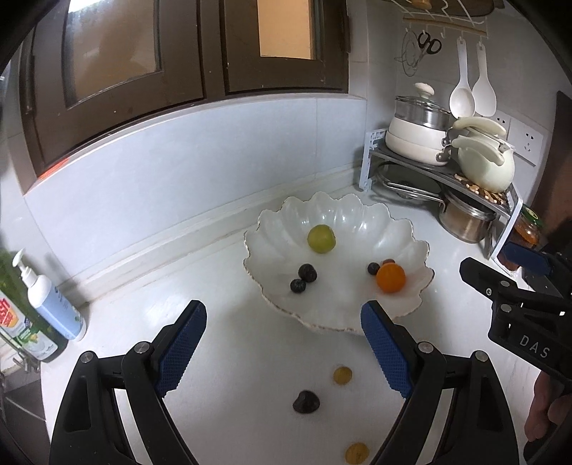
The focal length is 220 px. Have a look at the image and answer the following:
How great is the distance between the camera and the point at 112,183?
256 mm

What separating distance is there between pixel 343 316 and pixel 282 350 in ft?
0.303

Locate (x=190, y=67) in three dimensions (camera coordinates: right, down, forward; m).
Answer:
(-0.167, -0.313, 0.273)

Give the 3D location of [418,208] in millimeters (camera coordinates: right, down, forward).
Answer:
(357, -90, 500)

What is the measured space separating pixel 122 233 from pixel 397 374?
409 millimetres

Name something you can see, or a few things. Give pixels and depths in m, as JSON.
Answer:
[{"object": "wrinkled dark plum", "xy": [306, 401], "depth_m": 0.186}, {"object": "scalloped porcelain bowl", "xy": [286, 228], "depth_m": 0.385}]

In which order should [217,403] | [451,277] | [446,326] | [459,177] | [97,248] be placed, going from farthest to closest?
[459,177], [451,277], [97,248], [446,326], [217,403]

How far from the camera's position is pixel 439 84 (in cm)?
32.7

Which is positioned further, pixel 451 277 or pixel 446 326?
pixel 451 277

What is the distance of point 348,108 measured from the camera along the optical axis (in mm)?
450

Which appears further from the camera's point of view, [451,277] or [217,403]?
[451,277]

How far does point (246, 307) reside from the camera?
1.012 ft

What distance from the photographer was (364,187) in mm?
545

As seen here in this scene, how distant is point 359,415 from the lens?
182 millimetres

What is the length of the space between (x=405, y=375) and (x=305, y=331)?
0.229m

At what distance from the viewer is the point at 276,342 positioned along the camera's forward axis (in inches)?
10.41

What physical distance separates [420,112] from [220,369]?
58.7 cm

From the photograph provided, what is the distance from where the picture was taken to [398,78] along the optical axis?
0.466 meters
